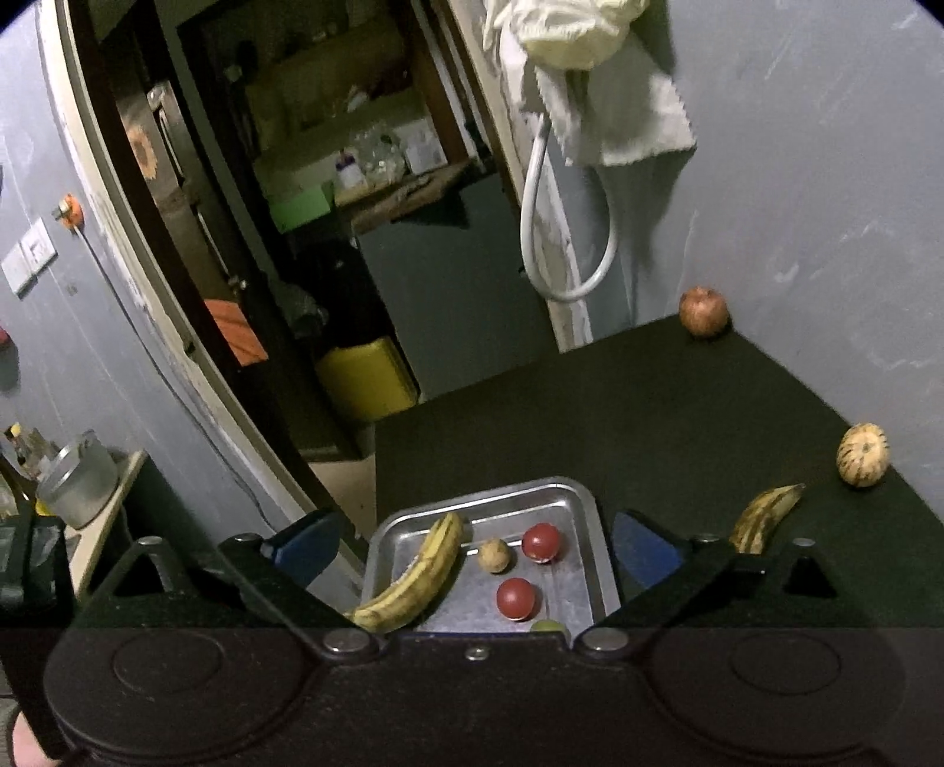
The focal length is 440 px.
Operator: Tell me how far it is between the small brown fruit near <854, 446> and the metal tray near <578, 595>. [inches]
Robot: About 10.4 inches.
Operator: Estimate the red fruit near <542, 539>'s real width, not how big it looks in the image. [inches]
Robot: About 1.2 inches.
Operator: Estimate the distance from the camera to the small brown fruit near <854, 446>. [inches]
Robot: About 10.5 inches.
